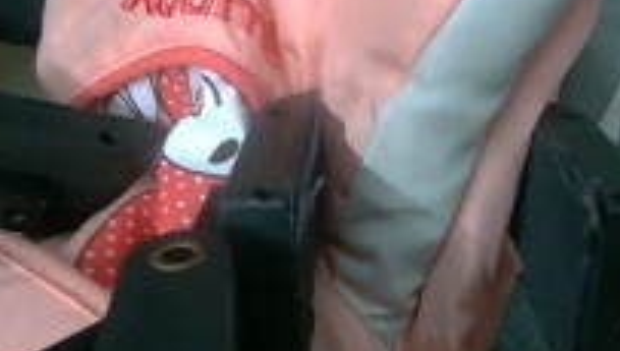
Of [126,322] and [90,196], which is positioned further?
[90,196]

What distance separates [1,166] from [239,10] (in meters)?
0.041

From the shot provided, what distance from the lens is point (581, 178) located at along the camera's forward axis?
78mm

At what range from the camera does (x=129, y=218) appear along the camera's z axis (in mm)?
95

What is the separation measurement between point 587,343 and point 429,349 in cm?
2.5

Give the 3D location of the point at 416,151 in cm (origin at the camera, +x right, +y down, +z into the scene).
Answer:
(1.4, -0.3, 8.6)

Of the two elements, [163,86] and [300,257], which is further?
[163,86]

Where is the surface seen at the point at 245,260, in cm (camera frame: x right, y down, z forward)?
(-0.7, 0.9, 7.4)

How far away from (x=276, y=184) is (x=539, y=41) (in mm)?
42

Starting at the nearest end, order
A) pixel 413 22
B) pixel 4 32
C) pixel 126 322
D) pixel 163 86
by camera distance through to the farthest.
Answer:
pixel 126 322, pixel 413 22, pixel 163 86, pixel 4 32

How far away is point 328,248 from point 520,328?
9.2cm

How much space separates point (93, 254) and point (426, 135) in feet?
0.157

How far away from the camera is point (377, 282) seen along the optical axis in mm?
94

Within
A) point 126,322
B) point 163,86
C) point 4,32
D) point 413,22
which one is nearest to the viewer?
point 126,322

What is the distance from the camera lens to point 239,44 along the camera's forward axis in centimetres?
10.1

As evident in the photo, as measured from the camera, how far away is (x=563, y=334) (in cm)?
8.2

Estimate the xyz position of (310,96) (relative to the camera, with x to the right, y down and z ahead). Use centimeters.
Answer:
(0.0, -1.2, 9.6)

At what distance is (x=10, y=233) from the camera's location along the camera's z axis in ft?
0.304

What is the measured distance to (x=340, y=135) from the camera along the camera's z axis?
0.092 metres

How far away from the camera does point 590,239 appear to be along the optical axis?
7.4 cm

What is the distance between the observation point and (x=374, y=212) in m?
0.091

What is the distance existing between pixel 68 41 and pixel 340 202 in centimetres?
6.1

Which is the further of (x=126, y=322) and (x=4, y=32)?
(x=4, y=32)
